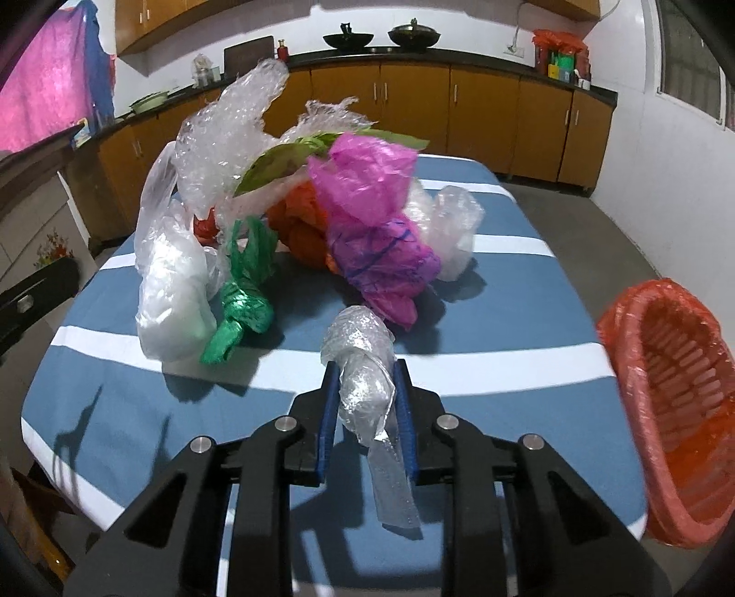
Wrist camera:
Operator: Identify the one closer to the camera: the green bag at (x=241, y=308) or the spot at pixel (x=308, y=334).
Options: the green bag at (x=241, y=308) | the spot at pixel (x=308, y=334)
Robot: the green bag at (x=241, y=308)
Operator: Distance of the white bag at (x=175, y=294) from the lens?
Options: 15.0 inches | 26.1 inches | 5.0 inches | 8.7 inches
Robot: 5.0 inches
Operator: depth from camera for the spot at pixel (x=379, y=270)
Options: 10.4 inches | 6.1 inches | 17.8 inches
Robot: 6.1 inches
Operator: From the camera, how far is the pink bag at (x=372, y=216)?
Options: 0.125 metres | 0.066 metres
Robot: 0.125 metres
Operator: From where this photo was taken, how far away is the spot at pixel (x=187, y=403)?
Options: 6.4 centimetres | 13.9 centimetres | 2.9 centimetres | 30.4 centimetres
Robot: 13.9 centimetres
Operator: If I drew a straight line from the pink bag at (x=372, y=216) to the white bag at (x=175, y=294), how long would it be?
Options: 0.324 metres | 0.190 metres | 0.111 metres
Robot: 0.111 metres
